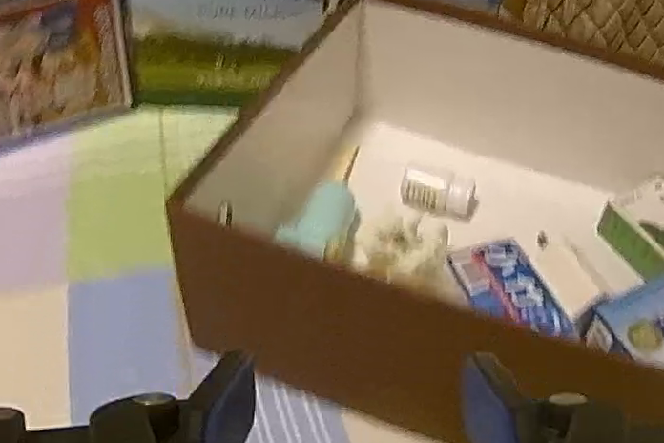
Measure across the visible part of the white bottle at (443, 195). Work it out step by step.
Actual size ~ 5.3 cm
Opposite edges: (401, 187), (477, 202)
Size in pixels = sqrt((477 - 401)**2 + (202 - 187)**2) = 77 px
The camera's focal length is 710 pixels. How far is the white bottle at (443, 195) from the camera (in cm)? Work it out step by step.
Depth = focal length * actual size / size in pixels = 710 * 5.3 / 77 = 48.9 cm
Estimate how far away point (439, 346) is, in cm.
30.1
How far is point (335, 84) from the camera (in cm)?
48.9
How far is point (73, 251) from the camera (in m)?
0.439
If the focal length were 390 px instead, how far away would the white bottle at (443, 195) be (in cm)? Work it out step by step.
Depth = focal length * actual size / size in pixels = 390 * 5.3 / 77 = 26.8 cm
